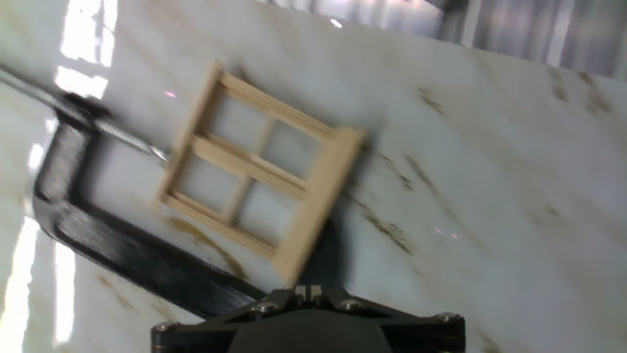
Where along the depth axis is the spot at 391,283, counting from the camera? Answer: Approx. 0.425 metres.
Tell me how far it is between the spot at 484,126 and the spot at 274,195. Answer: Approx. 0.206 metres.
Give me the depth of the spot at 350,131. Answer: Approx. 0.396 metres.
Depth to the spot at 85,188, please. Answer: Approx. 0.429 metres.
what is distance of the spot at 282,126 to the camera Answer: Approx. 0.413 metres.
Report the depth value at the spot at 274,195. Answer: Approx. 0.422 metres.
Work out how far the spot at 93,51 is from the spot at 350,131. Answer: Approx. 0.253 metres.
